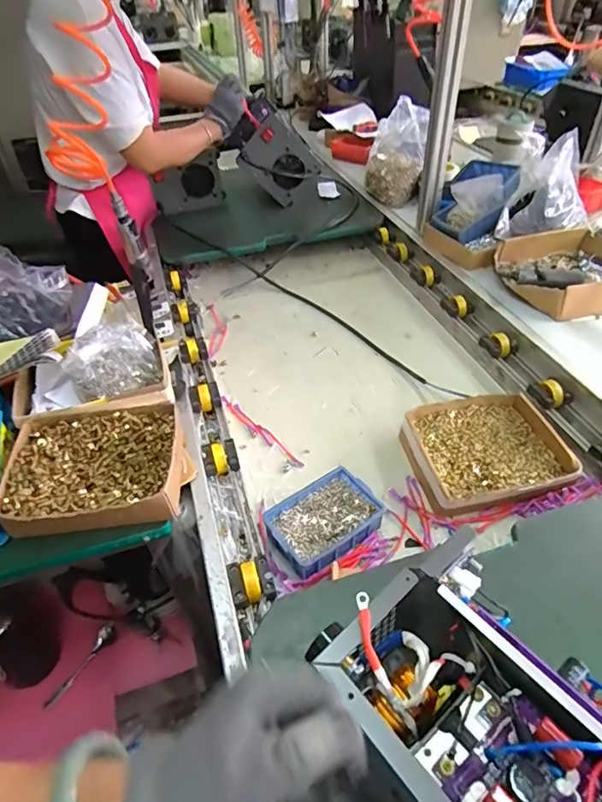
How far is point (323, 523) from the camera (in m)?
0.65
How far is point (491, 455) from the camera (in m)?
0.73
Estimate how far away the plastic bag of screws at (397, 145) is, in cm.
134.3
